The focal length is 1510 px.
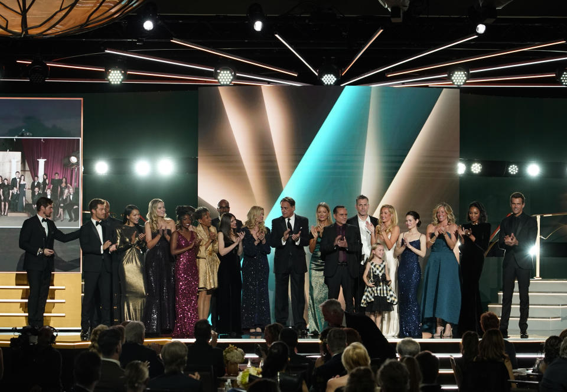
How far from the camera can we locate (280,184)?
21.3 meters

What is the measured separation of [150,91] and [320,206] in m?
6.41

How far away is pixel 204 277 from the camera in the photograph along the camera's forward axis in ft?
59.4

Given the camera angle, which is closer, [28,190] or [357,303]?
[357,303]

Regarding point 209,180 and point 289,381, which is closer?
point 289,381

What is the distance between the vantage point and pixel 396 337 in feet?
59.2

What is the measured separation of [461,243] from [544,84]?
5.55 meters

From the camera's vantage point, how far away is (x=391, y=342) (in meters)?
17.1

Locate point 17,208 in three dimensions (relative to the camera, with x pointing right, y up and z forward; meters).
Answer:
(-3.99, -0.19, 22.62)

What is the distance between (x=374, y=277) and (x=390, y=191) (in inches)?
141

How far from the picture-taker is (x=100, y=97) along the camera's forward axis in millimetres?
24094

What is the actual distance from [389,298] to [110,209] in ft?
25.0

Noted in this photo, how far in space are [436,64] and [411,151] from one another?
1.43m

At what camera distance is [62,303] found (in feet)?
70.5

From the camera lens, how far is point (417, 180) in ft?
70.0

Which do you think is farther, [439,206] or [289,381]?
[439,206]

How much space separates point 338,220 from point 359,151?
323 cm

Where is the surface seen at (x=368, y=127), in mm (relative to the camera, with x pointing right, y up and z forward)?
(1218, 978, 21547)

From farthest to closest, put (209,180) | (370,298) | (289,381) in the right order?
1. (209,180)
2. (370,298)
3. (289,381)

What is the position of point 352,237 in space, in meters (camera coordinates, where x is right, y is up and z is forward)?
(0.83, -0.50, 18.14)

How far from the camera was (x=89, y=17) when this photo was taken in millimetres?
6180

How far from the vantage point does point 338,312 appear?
12.2 m

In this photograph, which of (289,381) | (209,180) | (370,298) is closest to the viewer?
(289,381)
